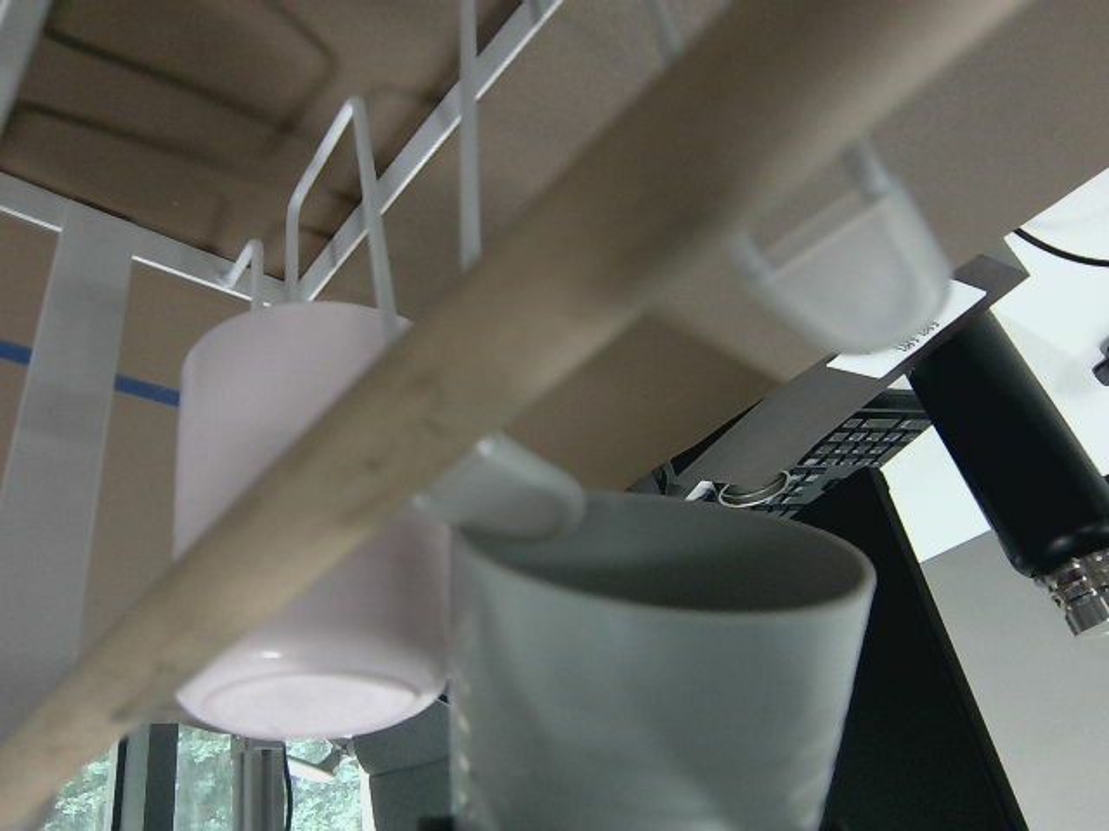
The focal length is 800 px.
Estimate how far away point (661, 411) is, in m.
0.407
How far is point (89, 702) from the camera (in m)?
0.115
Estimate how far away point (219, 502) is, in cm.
17.2
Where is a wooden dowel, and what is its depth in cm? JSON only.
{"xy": [787, 78], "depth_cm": 5.5}
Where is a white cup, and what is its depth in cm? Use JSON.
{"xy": [652, 662], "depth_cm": 10.5}
